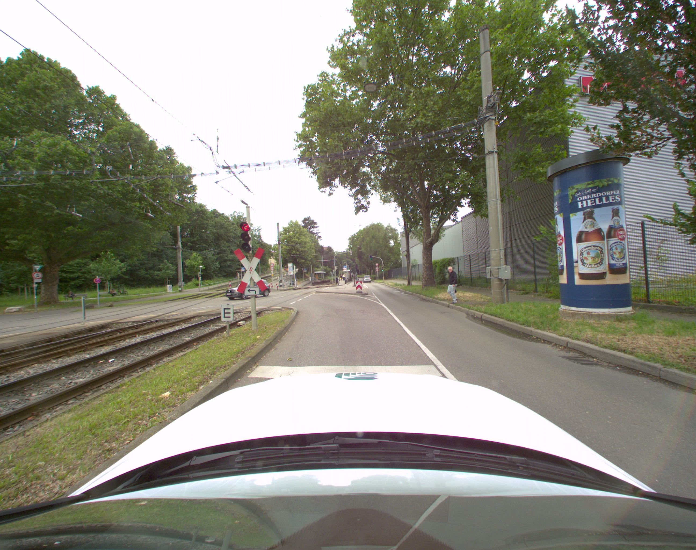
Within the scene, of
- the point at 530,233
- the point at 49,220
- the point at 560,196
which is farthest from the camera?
the point at 49,220

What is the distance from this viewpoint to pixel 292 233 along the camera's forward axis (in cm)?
5779

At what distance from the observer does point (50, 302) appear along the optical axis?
24.9 metres

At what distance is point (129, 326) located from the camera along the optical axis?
414 inches

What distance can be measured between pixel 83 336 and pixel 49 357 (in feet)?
14.2

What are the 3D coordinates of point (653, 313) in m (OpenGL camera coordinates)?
(8.53, -1.12, -7.39)

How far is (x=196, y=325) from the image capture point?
9725 mm

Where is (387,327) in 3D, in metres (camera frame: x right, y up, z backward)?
(1.00, -1.56, -7.62)

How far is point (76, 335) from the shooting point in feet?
31.3

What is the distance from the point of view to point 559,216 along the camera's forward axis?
705cm

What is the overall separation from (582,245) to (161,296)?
4336 cm

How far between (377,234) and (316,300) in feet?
175

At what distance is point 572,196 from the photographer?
672cm

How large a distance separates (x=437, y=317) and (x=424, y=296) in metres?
7.50

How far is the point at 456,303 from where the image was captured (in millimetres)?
11993

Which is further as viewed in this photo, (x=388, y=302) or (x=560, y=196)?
(x=388, y=302)

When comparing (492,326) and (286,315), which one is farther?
(286,315)

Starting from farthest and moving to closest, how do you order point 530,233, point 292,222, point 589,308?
1. point 292,222
2. point 530,233
3. point 589,308

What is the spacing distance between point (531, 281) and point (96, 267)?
5387 centimetres

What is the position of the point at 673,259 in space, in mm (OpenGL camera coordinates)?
(17171, 734, -13926)

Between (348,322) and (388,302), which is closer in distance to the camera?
(348,322)

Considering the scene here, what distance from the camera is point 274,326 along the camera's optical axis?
24.0ft

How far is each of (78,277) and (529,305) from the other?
63634mm
